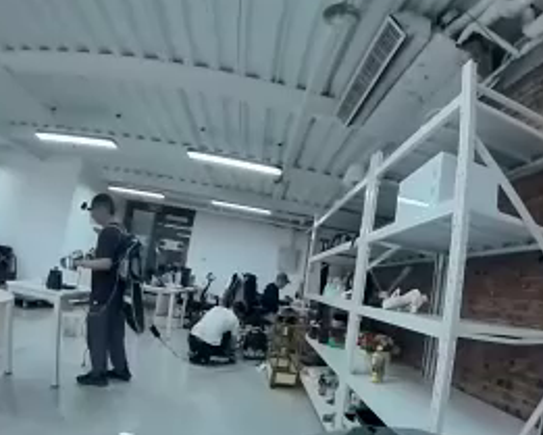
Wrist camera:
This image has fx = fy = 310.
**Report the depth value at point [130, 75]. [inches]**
115.6 inches

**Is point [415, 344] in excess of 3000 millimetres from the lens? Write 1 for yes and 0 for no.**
0

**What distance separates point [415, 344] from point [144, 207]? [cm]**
504.7 centimetres

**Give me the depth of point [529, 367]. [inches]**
38.6 inches

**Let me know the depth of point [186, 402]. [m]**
2.350 metres

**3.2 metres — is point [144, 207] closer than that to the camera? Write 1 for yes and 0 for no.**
0

